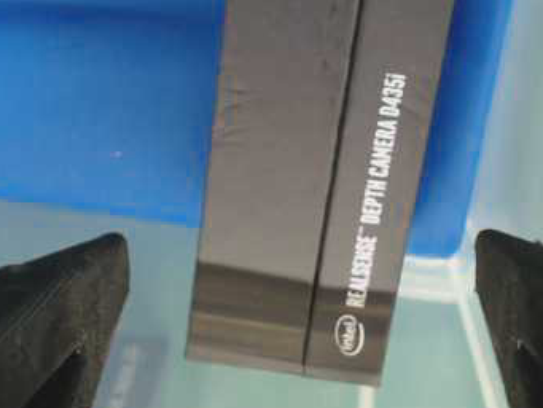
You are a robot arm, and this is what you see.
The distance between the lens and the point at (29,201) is 36.5 centimetres.
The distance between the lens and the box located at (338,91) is 24.5 centimetres.
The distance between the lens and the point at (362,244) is 25.7 centimetres.
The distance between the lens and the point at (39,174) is 35.9 centimetres.
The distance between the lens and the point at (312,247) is 25.9 centimetres.
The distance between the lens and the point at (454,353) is 32.4 centimetres.
